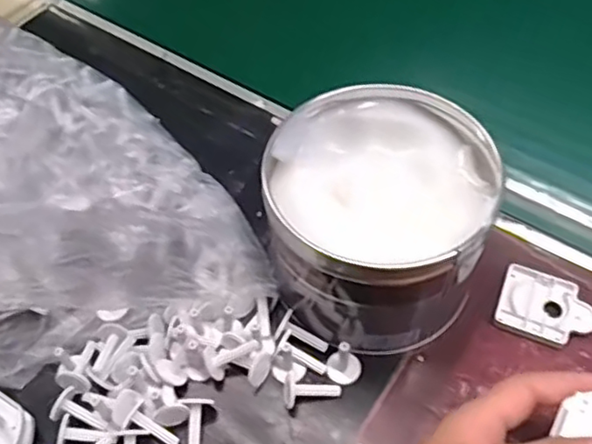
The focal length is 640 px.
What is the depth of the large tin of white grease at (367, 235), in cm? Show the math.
Opposite edges: (381, 83), (381, 355)
Physical size: about 16.3 cm
Size in the image = 355 - 83 = 272 px
Distance = focal length * physical size / size in the image = 640 * 16.3 / 272 = 38.4 cm
